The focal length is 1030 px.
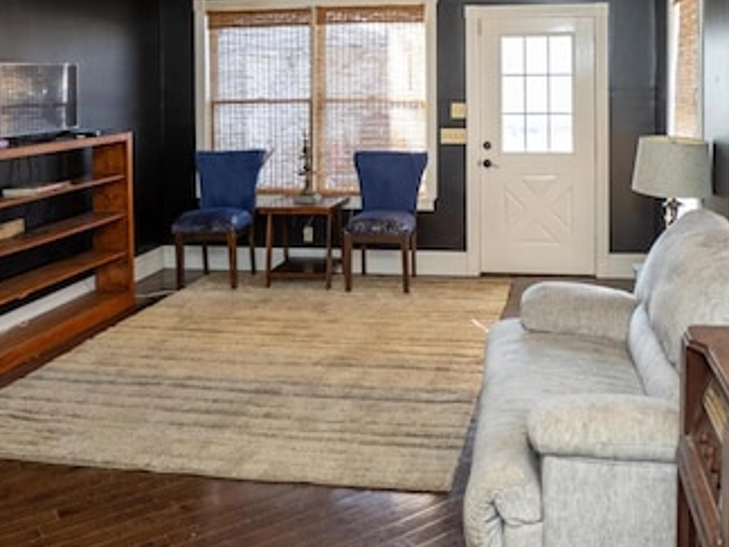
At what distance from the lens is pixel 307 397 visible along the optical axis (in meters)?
4.73

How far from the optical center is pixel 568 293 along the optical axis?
4160 mm

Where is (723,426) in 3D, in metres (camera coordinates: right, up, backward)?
(0.65, -0.28, -1.86)

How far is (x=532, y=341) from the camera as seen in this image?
397cm

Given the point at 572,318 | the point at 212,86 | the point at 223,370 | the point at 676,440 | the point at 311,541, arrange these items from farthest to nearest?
1. the point at 212,86
2. the point at 223,370
3. the point at 572,318
4. the point at 311,541
5. the point at 676,440

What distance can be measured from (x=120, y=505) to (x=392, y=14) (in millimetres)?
5135

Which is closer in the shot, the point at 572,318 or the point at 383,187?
the point at 572,318

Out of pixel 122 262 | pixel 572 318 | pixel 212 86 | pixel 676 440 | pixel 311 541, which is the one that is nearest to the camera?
pixel 676 440

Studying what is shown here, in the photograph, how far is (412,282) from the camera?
7.58 meters

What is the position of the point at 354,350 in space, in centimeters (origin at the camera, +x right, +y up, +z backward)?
(-5, -41, -558)

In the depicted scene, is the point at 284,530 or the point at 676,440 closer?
the point at 676,440

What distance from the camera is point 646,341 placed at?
3529mm

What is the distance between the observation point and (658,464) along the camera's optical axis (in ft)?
8.63

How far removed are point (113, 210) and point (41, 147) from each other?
118cm

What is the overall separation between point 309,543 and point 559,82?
5.22 m

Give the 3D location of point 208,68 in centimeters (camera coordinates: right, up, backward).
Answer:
(-122, 161, -810)

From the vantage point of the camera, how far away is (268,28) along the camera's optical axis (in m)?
7.98

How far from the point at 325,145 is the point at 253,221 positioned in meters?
0.88

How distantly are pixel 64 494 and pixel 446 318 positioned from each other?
3168 mm

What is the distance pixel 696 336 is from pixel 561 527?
700mm

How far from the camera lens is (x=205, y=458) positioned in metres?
3.96

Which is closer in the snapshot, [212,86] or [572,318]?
[572,318]

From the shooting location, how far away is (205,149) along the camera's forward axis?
8.14 meters
